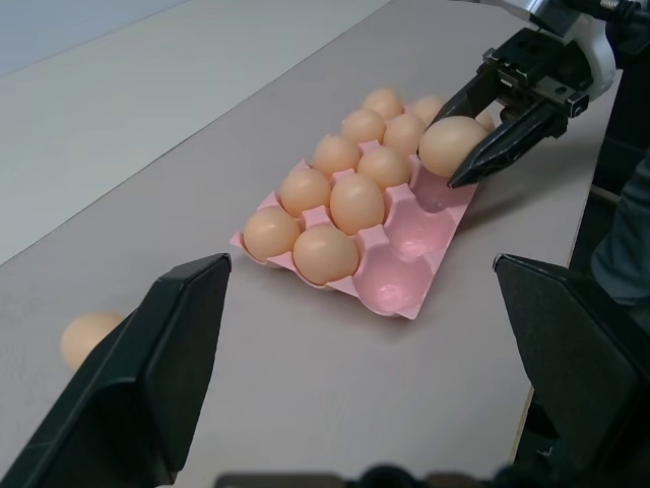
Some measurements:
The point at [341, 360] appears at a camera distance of twenty-four centimetres.
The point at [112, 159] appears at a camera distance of forty centimetres.
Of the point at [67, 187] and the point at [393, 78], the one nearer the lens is the point at [67, 187].
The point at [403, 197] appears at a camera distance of twenty-eight centimetres.
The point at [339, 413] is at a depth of twenty-two centimetres.
